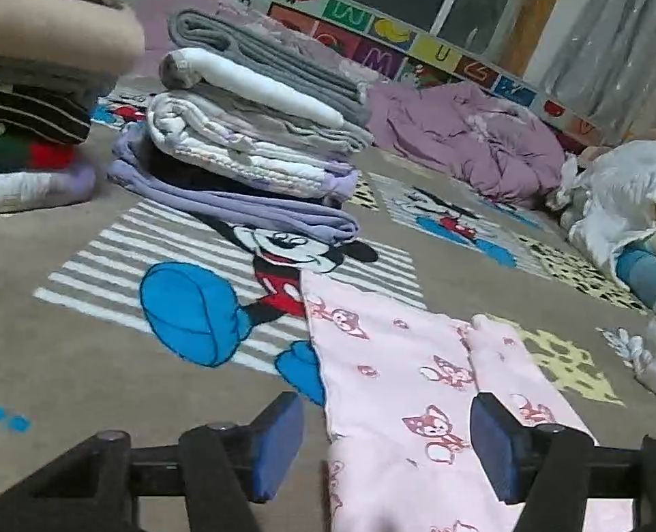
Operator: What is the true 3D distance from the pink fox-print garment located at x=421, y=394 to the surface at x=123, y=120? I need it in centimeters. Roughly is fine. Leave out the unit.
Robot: 63
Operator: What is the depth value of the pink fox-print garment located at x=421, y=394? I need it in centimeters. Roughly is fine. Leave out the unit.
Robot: 33
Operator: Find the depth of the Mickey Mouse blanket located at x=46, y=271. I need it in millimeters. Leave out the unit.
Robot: 302
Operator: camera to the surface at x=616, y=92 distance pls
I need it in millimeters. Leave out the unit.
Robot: 1685
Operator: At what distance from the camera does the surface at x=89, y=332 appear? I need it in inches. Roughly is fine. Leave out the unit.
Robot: 10
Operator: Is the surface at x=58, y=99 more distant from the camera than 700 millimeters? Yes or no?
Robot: No
